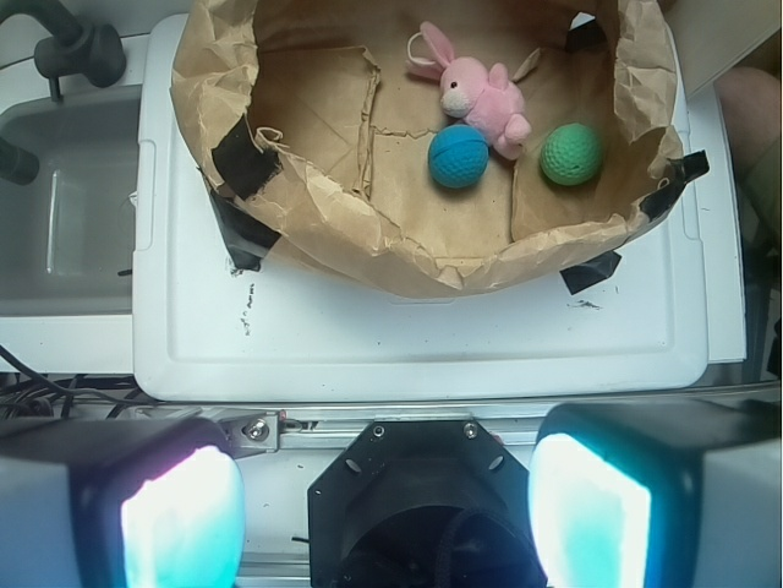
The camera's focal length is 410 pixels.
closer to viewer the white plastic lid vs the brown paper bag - the brown paper bag
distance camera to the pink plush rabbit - 10.3 inches
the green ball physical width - 1.5 inches
